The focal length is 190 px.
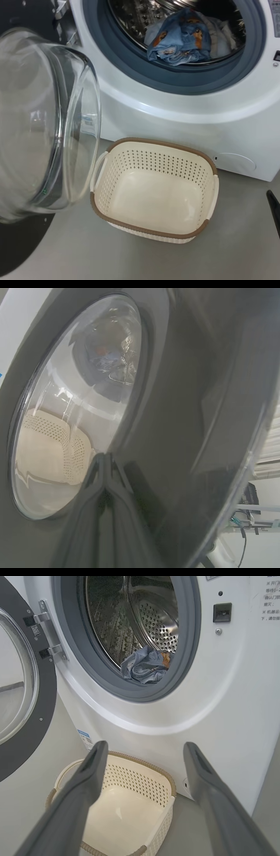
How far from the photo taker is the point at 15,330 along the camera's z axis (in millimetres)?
362

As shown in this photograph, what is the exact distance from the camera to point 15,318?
34.4 cm

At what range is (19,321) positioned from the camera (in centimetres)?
35.1

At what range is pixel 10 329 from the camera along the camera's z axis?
1.184 feet
